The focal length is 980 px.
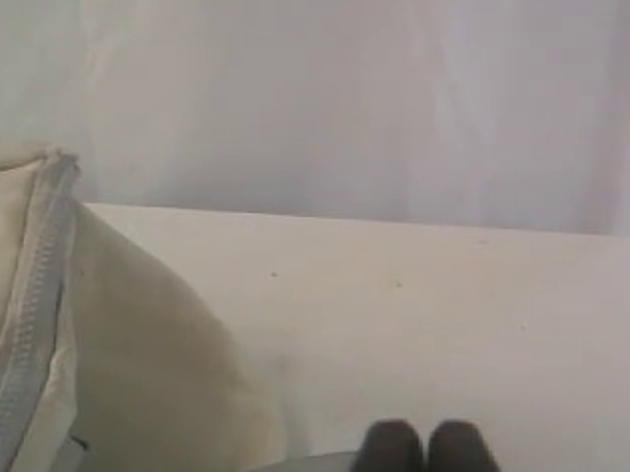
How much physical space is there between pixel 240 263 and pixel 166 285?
0.720ft

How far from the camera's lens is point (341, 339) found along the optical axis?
0.59 metres

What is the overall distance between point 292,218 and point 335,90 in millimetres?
105

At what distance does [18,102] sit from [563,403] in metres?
0.49

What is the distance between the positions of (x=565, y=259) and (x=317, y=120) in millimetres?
221

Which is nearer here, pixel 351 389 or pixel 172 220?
pixel 351 389

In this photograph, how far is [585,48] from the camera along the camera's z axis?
2.440 ft

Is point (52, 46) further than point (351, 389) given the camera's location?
Yes

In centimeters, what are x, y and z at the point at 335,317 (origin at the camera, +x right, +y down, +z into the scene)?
(1.3, 5.1, 61.4)

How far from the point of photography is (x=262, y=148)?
0.79 meters

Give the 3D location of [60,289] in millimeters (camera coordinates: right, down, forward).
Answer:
(-92, 20, 367)

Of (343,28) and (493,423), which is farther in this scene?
(343,28)

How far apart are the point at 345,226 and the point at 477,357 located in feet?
0.73

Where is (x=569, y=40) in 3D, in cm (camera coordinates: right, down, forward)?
(19.4, -14.9, 74.2)

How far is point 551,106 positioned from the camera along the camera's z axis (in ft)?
2.50

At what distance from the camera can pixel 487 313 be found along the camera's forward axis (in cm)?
63.1

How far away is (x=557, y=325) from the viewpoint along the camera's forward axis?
62.1 cm

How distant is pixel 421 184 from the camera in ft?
2.61

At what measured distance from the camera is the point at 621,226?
2.619 feet

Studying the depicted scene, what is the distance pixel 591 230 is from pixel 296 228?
0.813 ft

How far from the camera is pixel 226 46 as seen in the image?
29.95 inches
